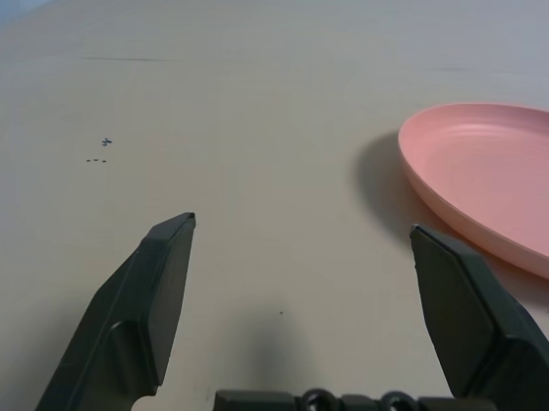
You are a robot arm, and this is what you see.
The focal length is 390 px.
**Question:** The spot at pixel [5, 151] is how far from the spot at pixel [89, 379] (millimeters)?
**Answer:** 284

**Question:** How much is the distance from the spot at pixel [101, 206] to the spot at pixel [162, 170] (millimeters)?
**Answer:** 50

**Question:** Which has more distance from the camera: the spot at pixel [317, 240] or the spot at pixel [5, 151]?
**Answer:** spot at pixel [5, 151]

